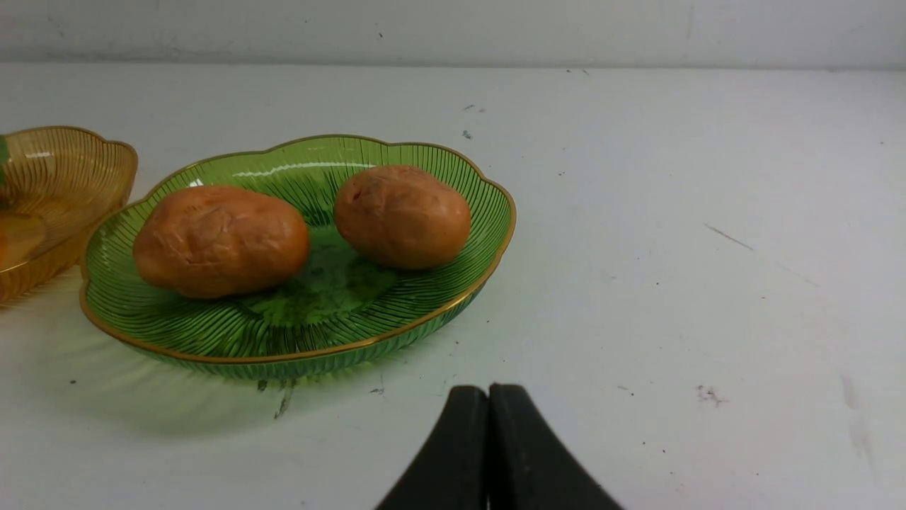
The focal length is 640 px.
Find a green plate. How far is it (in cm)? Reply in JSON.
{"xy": [297, 341], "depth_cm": 35.9}
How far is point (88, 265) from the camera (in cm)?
35.9
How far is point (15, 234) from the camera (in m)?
0.445
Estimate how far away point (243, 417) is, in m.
0.317
